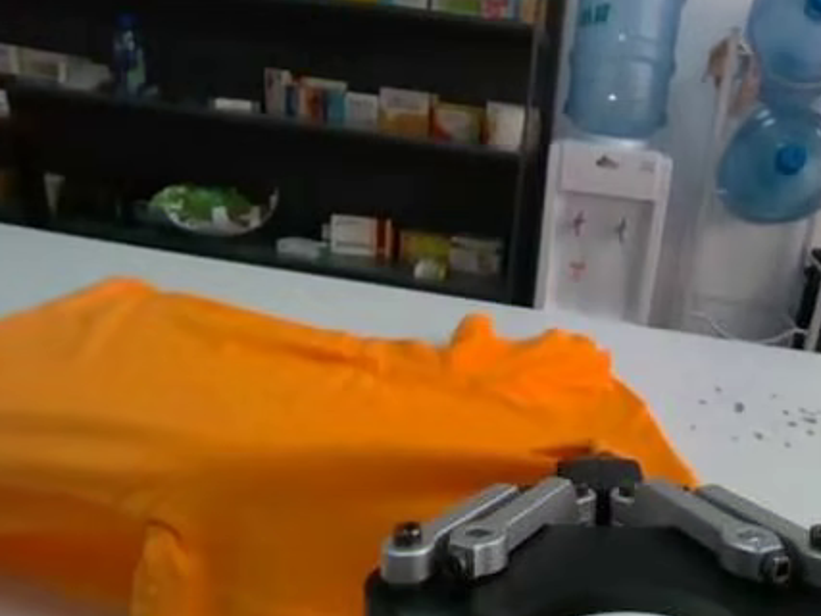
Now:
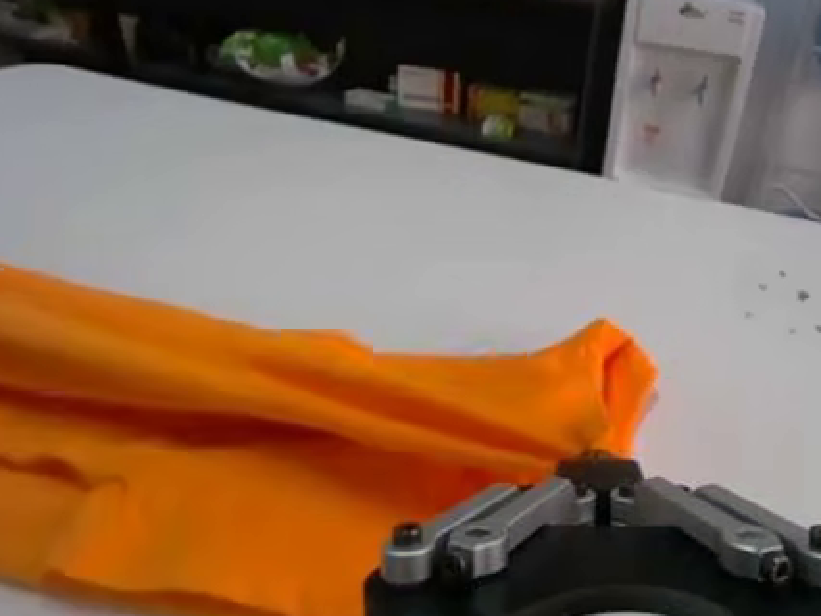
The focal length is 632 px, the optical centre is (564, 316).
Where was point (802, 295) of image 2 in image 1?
[739, 407]
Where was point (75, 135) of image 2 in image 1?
[14, 288]
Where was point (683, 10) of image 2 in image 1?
[600, 162]
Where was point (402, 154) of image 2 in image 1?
[351, 296]
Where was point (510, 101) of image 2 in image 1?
[441, 244]
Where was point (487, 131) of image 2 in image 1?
[419, 274]
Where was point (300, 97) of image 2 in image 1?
[232, 246]
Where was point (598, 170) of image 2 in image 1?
[530, 304]
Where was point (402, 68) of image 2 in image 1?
[335, 217]
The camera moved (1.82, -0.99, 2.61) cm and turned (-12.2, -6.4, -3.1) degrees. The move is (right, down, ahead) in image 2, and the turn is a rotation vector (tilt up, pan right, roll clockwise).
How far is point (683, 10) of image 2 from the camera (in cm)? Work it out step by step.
In image 1: (600, 162)
Lens distortion: small
Without the rotation = (600, 162) rotated by (12.2, 6.4, 3.1) degrees = (691, 10)
Disparity in x = 691 - 683 = 8 px, too small to triangulate
Depth ≈ 134.3 cm
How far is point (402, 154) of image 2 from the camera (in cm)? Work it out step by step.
In image 1: (351, 296)
Lens distortion: small
Without the rotation = (351, 296) rotated by (12.2, 6.4, 3.1) degrees = (427, 151)
Disparity in x = 427 - 402 = 25 px
Pixels from centre = 427 - 564 = -137 px
Depth = (focal length × move right - pixels from centre × move ahead) / disparity = (632 × 1.82 - (-137) × 2.61) / 25 = (1150.24 - (-357.57)) / 25 = 1507.81 / 25 = 60.3 cm
